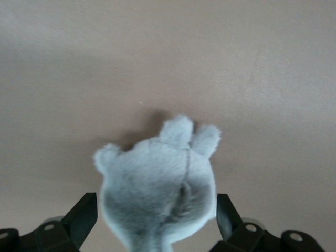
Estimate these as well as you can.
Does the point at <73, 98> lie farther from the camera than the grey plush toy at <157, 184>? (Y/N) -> Y
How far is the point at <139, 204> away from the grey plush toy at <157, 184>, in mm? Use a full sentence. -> The distance separating the point at <139, 204> and the grey plush toy at <157, 184> is roughly 18 millimeters.
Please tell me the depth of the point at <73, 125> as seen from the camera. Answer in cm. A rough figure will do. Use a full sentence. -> Along the camera's viewing axis, the point at <73, 125> is 18 centimeters out.
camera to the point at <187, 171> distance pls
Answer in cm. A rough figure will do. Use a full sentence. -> The point at <187, 171> lies at roughly 15 centimeters from the camera.
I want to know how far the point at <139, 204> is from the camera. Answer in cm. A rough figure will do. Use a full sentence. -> The point at <139, 204> is at a depth of 14 centimeters.
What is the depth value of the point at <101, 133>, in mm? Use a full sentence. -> From where the picture was taken, the point at <101, 133> is about 181 millimeters away.
